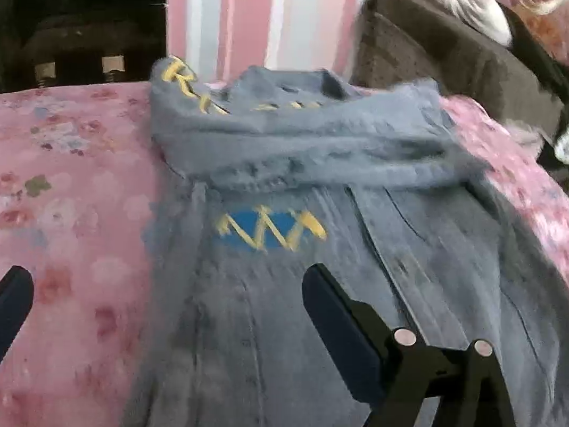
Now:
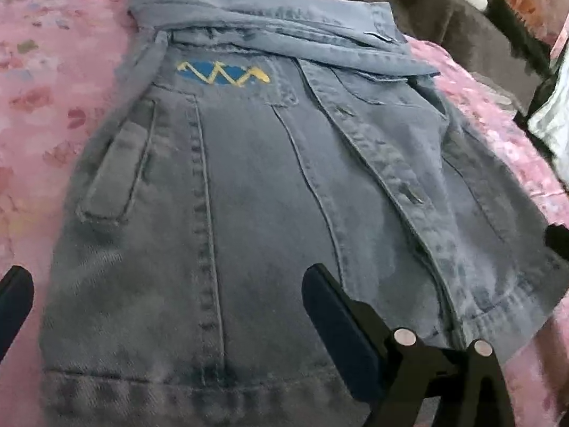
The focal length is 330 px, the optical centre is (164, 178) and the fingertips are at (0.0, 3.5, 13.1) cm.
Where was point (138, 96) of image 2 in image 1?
[179, 310]
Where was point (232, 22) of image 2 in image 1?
[279, 156]
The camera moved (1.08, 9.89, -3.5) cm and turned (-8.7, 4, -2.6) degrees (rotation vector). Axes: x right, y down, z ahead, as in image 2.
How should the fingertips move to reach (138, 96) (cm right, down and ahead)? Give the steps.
Same point in image 1: (179, 310)
Lens distortion: small
Corrected for the turn = (179, 310) rotated by (8.7, -4, 2.6) degrees = (151, 255)
Parallax in y = 255 - 96 = 159 px
Pixels from centre = 255 - 178 = 77 px
Depth = (focal length · move down - pixels from centre · move ahead) / parallax = (330 · 9.89 - 77 · (-3.5)) / 159 = (3263.7 - (-269.5)) / 159 = 3533.2 / 159 = 22.2 cm
Right of the camera ≈ -1.8 cm
Down from the camera ≈ -5.7 cm
From the fingertips = (right, down, depth) - fingertips = (-1.8, -5.7, 22.2) - (0.0, 3.5, 13.1) = (-1.8, -9.2, 9.1) cm
Would closing now pinch that exact spot? no
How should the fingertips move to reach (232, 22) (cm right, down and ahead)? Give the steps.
Same point in image 1: (279, 156)
Lens distortion: too large to triangulate
Depth by eye ≈ 29.9 cm
Right of the camera ≈ 6.8 cm
Down from the camera ≈ -15.6 cm
From the fingertips = (right, down, depth) - fingertips = (6.8, -15.6, 29.9) - (0.0, 3.5, 13.1) = (6.8, -19.1, 16.8) cm
Would closing now pinch that exact spot? no
